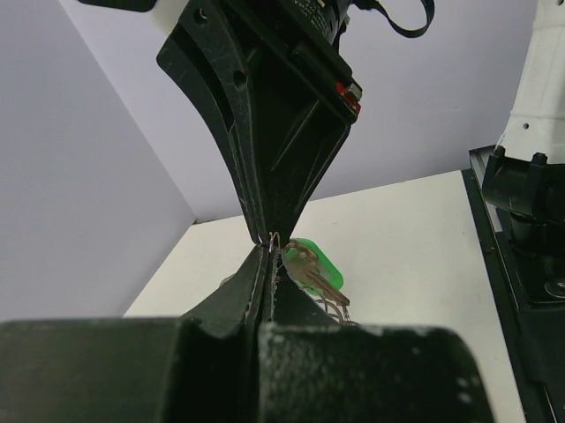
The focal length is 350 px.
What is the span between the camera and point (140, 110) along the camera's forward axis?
867 mm

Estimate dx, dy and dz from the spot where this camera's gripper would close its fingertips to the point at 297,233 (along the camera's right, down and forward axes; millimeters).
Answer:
(40, 22, 586)

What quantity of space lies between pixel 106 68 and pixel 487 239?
2.874 ft

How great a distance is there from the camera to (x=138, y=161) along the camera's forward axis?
2.870 ft

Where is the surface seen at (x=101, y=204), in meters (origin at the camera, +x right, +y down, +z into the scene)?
(-0.396, -0.023, 0.764)

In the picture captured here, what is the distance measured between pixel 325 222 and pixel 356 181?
0.160m

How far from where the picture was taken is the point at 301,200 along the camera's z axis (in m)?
0.173

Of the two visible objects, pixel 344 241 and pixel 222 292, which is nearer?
pixel 222 292

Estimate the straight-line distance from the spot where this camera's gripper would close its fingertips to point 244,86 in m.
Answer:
0.079

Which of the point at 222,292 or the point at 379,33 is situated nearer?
the point at 222,292

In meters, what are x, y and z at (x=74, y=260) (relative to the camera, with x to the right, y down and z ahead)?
(-0.413, 0.090, 0.690)

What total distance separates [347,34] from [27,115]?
0.621 meters

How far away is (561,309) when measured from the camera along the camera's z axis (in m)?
0.390

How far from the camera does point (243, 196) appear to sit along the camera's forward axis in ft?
0.563

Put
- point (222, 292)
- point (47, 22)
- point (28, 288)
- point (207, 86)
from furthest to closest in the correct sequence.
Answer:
point (47, 22) → point (28, 288) → point (207, 86) → point (222, 292)

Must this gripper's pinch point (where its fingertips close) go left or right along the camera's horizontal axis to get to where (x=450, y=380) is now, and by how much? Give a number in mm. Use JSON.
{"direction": "right", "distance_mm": 20}

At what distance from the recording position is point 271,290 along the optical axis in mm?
97

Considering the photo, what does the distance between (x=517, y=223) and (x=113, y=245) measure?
760mm

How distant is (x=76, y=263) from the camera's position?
693 millimetres

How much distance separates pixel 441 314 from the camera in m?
0.446

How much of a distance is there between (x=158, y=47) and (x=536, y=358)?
84.6 centimetres

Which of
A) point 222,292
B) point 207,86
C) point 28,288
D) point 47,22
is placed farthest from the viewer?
point 47,22

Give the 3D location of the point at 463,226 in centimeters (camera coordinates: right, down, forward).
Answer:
(29.6, 1.7, 55.8)

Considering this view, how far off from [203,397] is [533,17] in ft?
2.454

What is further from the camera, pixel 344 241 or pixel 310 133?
pixel 344 241

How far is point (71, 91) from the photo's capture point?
29.05 inches

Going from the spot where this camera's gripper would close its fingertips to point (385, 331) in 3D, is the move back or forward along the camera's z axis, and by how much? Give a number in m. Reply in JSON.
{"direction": "back", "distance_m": 0.116}
